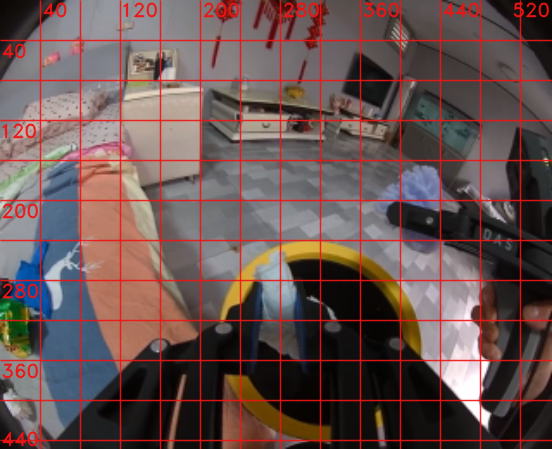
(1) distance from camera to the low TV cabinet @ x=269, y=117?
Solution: 1.810 meters
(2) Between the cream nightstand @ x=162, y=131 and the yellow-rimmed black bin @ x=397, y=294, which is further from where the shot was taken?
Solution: the cream nightstand
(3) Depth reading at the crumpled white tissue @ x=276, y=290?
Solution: 0.105 meters
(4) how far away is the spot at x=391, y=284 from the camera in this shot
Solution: 0.291 meters
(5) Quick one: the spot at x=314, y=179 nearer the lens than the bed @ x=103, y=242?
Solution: no
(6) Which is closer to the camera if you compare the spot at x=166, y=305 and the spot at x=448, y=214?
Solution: the spot at x=448, y=214
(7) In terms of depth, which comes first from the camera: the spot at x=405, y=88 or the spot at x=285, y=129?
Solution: the spot at x=285, y=129
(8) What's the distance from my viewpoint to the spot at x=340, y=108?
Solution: 3.010 meters
